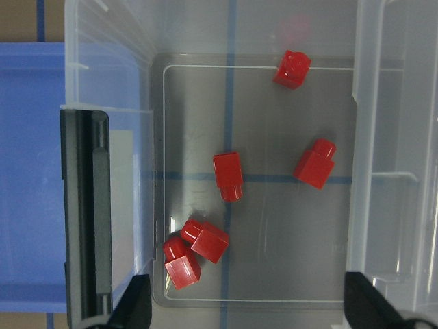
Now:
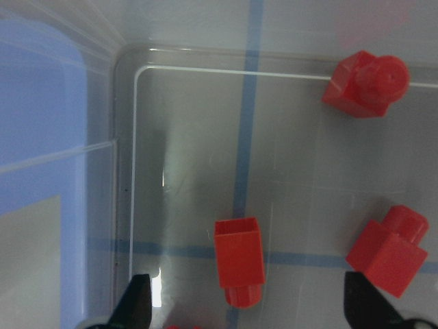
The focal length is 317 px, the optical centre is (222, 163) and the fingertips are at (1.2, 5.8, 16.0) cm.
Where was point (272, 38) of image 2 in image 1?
[241, 45]
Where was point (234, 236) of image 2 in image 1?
[224, 157]
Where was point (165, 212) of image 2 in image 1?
[184, 152]
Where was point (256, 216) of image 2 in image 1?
[237, 151]
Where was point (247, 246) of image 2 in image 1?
[231, 162]
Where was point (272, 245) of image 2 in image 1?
[248, 170]
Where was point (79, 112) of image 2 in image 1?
[136, 91]
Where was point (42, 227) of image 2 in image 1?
[124, 146]
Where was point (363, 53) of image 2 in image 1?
[289, 51]
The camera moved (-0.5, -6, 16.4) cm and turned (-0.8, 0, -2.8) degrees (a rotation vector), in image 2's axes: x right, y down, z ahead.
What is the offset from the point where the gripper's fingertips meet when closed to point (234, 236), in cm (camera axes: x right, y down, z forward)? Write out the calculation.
In image 1: (224, 157)
Lens distortion: small
Corrected for the turn = (224, 157) rotated by (0.8, 0, 2.8) degrees = (224, 153)
Disparity in y = 153 − 236 = -83 px
Pixels from centre = 153 − 163 = -10 px
Depth = (focal length × move down − pixels from centre × move ahead) / disparity = (317 × (-6) − (-10) × 16.4) / (-83) = (-1902 − (-164)) / (-83) = -1738 / (-83) = 20.9 cm
Right of the camera = (x − centre x) × depth / focal length = (234 − 222) × 20.9 / 317 = 0.8 cm
Down from the camera = (y − centre y) × depth / focal length = (236 − 163) × 20.9 / 317 = 4.8 cm
From the fingertips = (right, down, depth) − fingertips = (0.8, 4.8, 20.9) − (1.2, 5.8, 16.0) = (-0.4, -1.0, 4.9) cm
Between the fingers? no
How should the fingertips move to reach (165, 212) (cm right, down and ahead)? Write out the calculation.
In image 1: (184, 152)
Lens distortion: small
Corrected for the turn = (184, 152) rotated by (0.8, 0, 2.8) degrees = (185, 146)
Disparity in y = 146 − 212 = -66 px
Pixels from centre = 146 − 163 = -17 px
Depth = (focal length × move down − pixels from centre × move ahead) / disparity = (317 × (-6) − (-17) × 16.4) / (-66) = (-1902 − (-278.8)) / (-66) = -1623.2 / (-66) = 24.6 cm
Right of the camera = (x − centre x) × depth / focal length = (165 − 222) × 24.6 / 317 = -4.4 cm
Down from the camera = (y − centre y) × depth / focal length = (212 − 163) × 24.6 / 317 = 3.8 cm
From the fingertips = (right, down, depth) − fingertips = (-4.4, 3.8, 24.6) − (1.2, 5.8, 16.0) = (-5.6, -2.0, 8.6) cm
Between the fingers? no
